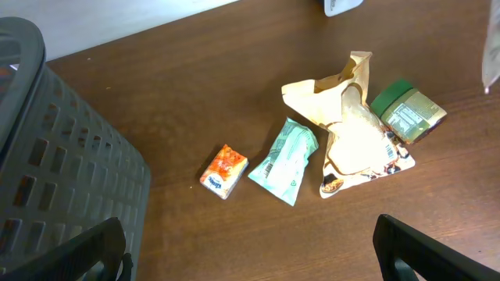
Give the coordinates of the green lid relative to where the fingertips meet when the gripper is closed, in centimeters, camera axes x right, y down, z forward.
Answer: 22.5, -11.5, 27.8
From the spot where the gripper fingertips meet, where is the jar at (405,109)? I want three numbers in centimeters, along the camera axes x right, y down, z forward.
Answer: 22.2, -7.9, 26.5
